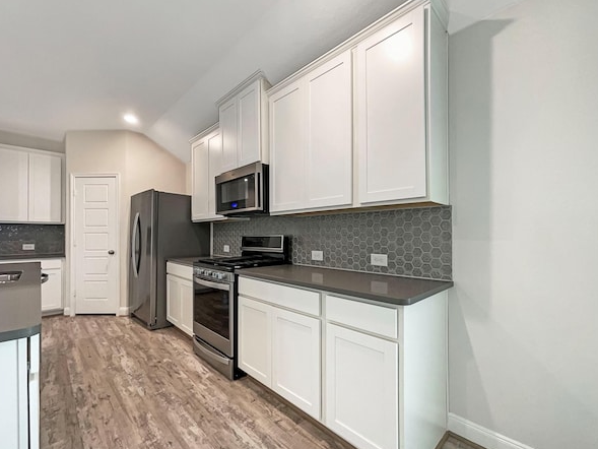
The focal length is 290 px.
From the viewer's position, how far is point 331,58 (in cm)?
206

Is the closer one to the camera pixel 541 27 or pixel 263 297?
pixel 541 27

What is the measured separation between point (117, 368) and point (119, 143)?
336 centimetres

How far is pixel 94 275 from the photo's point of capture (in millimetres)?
4380

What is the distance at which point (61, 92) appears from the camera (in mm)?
3280

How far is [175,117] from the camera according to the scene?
3.90m

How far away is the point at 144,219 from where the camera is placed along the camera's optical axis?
3.85 m

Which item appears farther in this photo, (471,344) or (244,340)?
(244,340)

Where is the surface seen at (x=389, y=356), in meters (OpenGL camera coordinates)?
(0.43, -0.63, -1.41)

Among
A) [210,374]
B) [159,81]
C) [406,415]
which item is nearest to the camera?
[406,415]

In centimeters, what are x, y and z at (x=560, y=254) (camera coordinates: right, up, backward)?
(130, -15, -147)

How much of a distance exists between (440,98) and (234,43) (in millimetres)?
1829

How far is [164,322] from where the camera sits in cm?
378

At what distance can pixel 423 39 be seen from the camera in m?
1.59

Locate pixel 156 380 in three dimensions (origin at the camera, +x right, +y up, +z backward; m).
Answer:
(-1.21, -1.32, -2.44)

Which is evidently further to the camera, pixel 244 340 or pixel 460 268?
pixel 244 340

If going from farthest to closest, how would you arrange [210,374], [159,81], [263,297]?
1. [159,81]
2. [210,374]
3. [263,297]

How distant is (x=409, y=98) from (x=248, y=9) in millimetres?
1435

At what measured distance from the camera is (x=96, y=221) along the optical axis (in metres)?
4.41

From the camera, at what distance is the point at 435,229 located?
1878 millimetres

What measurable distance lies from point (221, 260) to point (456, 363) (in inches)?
82.8

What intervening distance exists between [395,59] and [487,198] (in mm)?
965

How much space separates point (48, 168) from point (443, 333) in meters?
5.73
